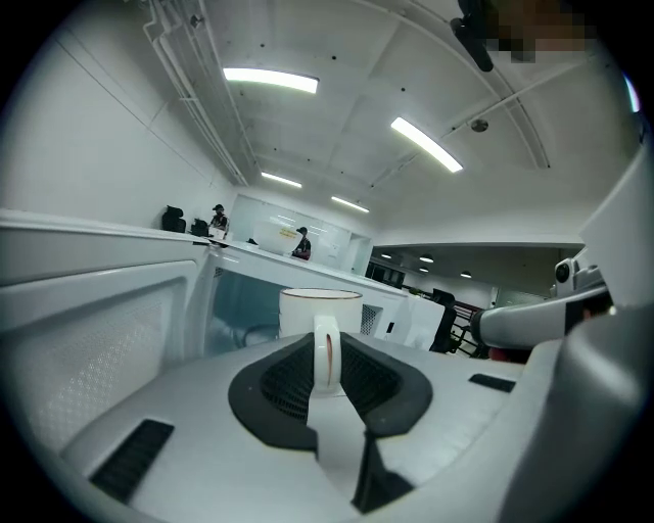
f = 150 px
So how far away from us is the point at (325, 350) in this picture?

Approx. 0.09 metres.

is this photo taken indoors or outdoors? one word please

indoors

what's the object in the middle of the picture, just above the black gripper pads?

a white mug

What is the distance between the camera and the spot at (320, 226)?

Approx. 5.39 metres.

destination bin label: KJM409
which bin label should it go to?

KJM409

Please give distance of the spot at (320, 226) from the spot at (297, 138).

Approx. 2.87 metres.

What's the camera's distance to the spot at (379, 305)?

Approx. 0.25 metres.

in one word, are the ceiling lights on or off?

on

